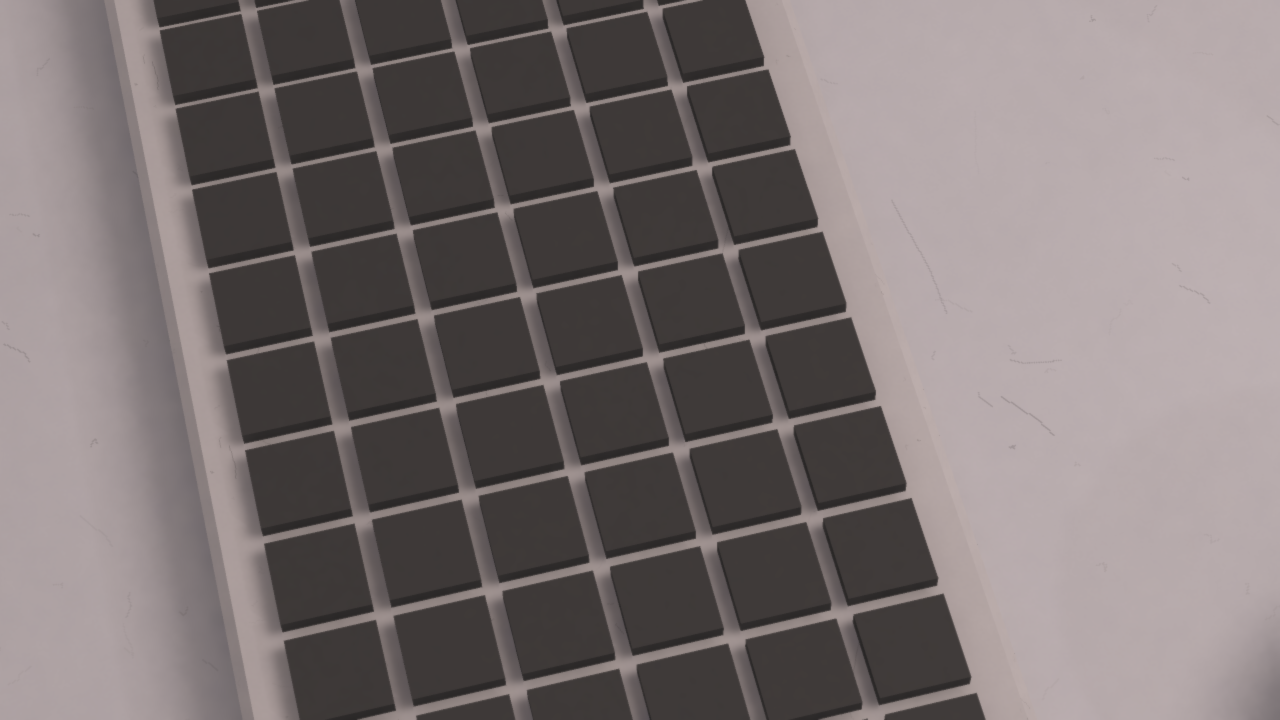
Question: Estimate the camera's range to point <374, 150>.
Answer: around 54.6 centimeters

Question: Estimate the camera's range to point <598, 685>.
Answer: around 48.6 centimeters

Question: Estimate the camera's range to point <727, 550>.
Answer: around 49.9 centimeters

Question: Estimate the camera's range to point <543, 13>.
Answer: around 55.8 centimeters

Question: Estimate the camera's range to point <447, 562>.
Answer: around 49.8 centimeters

